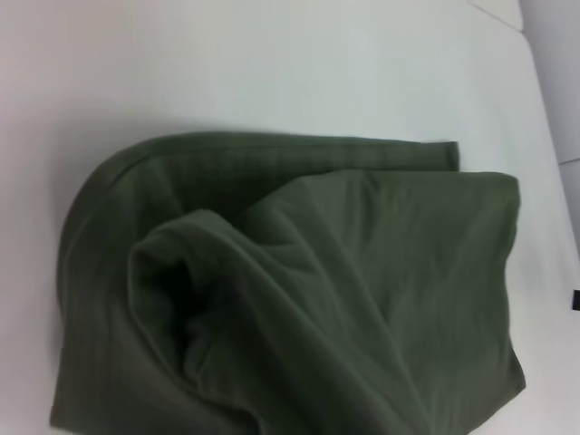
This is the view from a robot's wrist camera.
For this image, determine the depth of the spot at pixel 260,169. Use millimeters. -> 336
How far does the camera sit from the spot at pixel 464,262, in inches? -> 19.4
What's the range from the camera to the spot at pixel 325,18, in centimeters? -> 42.8
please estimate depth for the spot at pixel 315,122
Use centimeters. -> 39.2
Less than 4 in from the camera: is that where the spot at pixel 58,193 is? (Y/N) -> N
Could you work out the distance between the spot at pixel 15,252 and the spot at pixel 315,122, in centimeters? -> 22.7
